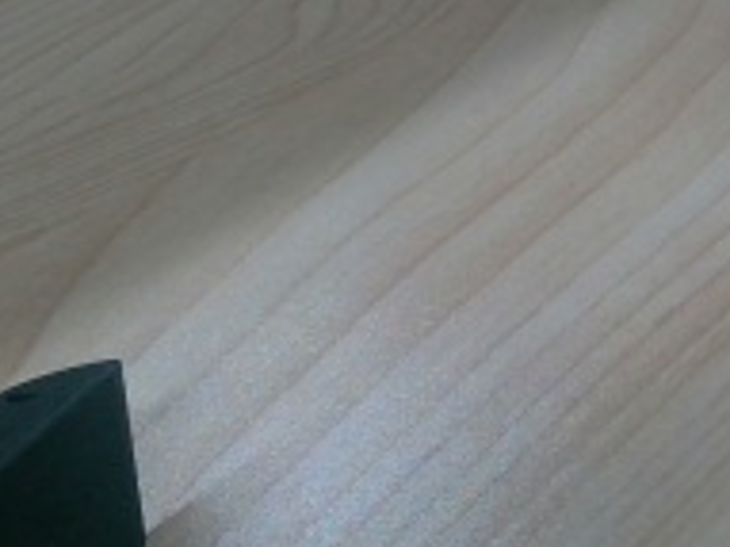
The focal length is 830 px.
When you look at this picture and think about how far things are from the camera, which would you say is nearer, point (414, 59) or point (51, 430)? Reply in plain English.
Point (414, 59) and point (51, 430) differ in depth, and the closer of them is point (51, 430).
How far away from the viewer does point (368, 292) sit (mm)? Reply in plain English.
Relative to the camera, point (368, 292) sits at a depth of 115 millimeters.
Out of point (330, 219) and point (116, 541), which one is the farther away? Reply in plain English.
Of point (330, 219) and point (116, 541), the more distant from the viewpoint is point (330, 219).
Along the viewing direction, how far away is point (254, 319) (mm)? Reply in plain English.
The camera is separated from point (254, 319) by 114 millimeters.
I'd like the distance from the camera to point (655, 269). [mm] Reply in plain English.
Point (655, 269) is at a depth of 113 millimeters.
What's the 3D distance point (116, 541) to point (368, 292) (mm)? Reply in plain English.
The distance separating point (116, 541) and point (368, 292) is roughly 45 millimeters.
